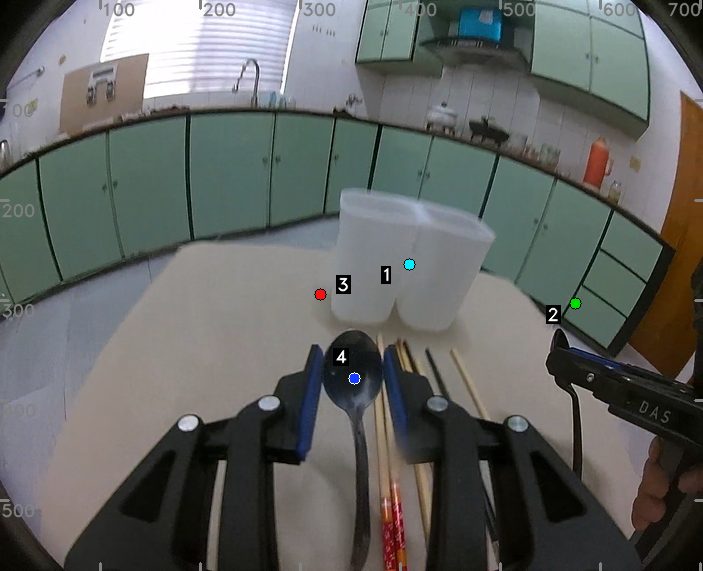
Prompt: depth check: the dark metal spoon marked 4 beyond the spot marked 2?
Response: No

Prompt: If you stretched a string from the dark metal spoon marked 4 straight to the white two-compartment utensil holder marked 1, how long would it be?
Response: 16.6 centimeters

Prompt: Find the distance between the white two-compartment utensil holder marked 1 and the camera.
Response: 25.1 centimeters

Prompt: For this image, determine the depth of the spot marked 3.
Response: 31.8 centimeters

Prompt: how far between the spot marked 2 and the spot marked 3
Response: 155.4 centimeters

